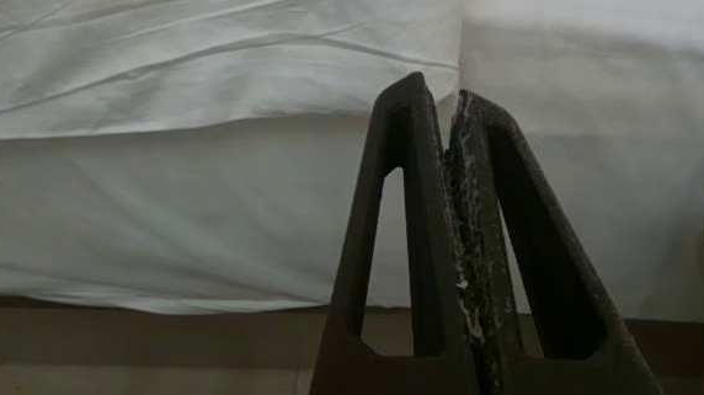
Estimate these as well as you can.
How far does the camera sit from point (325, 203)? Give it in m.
0.433 meters
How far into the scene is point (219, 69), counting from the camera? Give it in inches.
13.8 inches
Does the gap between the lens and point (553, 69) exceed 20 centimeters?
yep
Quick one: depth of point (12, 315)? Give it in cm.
92.6 centimeters
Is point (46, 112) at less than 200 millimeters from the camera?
nope
